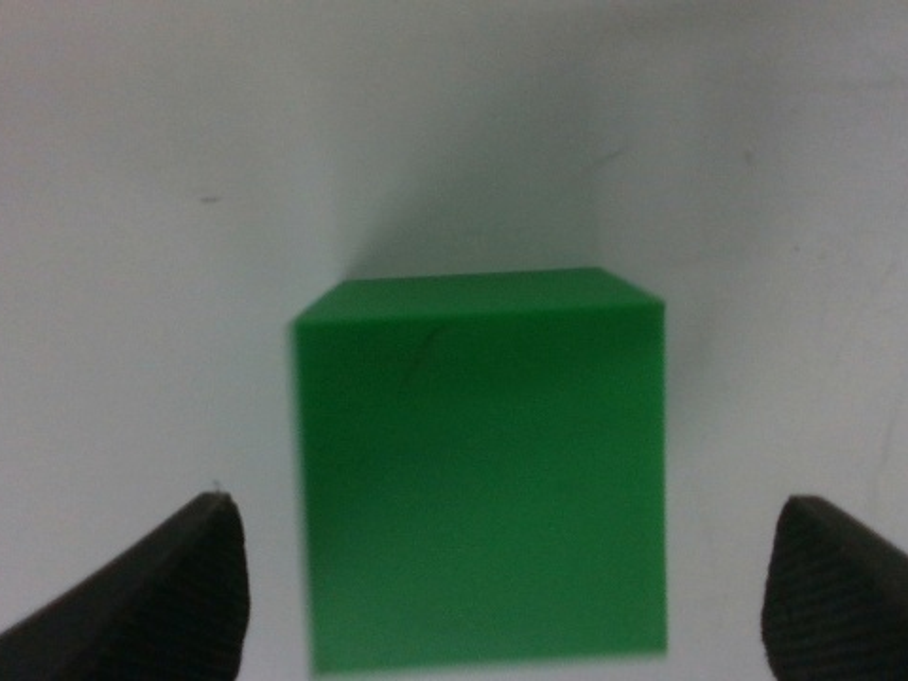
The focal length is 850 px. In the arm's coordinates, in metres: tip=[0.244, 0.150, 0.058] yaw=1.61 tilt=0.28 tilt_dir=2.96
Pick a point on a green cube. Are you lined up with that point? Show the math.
Green cube: at (481, 481)
Going straight down, the gripper lands at: (497, 575)
Gap right in the picture ≈ -0.001 m
Gap up in the picture ≈ 0.013 m
Picture right, in the arm's axes = (cos(yaw), sin(yaw)) = (cos(1.61), sin(1.61)) = (-0.039, 0.999)
Picture up, in the arm's axes = (-sin(yaw), cos(yaw)) = (-0.999, -0.039)
Move = gap right × picture right + gap up × picture up = -0.001 × (-0.039, 0.999) + 0.013 × (-0.999, -0.039) = (-0.013, -0.002) m
Target = tip + move = (0.244, 0.150) + (-0.013, -0.002) = (0.231, 0.148) m
Distance to move = √((-0.013)² + (-0.002)²) = 0.013 m
Lined up (within 0.02 m)? 0.013 < 0.02, so yes
